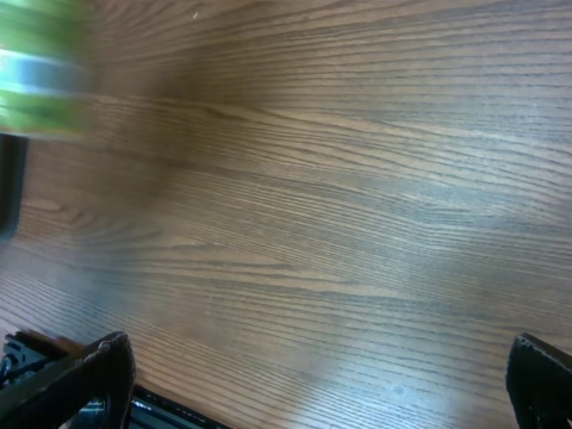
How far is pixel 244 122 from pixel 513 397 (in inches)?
15.75

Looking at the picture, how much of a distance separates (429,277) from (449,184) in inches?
3.54

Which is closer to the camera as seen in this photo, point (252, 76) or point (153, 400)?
point (252, 76)

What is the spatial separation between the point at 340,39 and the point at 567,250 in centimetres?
29.4

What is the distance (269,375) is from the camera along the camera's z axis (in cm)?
43.3

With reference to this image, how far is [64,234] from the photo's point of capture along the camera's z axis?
576 millimetres

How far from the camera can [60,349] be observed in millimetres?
577

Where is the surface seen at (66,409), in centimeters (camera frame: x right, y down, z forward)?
(-4.1, 3.6, 7.5)

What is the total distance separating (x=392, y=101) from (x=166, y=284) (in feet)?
1.132

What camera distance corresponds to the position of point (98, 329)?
0.548m

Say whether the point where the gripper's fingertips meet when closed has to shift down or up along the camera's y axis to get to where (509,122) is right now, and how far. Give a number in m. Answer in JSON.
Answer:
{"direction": "up", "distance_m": 0.117}

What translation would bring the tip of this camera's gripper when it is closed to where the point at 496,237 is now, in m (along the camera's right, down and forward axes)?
(0.182, -0.013, 0.238)

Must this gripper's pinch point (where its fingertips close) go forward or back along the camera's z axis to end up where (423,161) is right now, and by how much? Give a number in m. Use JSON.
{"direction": "forward", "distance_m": 0.265}

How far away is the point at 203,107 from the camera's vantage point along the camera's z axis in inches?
18.55

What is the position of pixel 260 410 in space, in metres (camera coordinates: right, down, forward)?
(-0.028, 0.221, 0.438)

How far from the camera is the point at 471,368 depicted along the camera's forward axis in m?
0.341

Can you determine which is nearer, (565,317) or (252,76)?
(565,317)

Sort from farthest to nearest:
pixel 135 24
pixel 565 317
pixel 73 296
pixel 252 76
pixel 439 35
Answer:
1. pixel 73 296
2. pixel 135 24
3. pixel 252 76
4. pixel 439 35
5. pixel 565 317

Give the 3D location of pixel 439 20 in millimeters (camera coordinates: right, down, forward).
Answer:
(145, -184, 353)

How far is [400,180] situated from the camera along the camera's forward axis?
1.213 feet

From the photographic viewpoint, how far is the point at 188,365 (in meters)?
0.481

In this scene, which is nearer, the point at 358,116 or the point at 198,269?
the point at 358,116

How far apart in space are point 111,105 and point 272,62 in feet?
0.799

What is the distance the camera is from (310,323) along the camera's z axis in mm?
412

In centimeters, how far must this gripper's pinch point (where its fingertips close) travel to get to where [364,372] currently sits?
32.5

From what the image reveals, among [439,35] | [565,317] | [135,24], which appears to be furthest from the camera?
[135,24]

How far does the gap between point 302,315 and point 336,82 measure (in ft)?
0.815
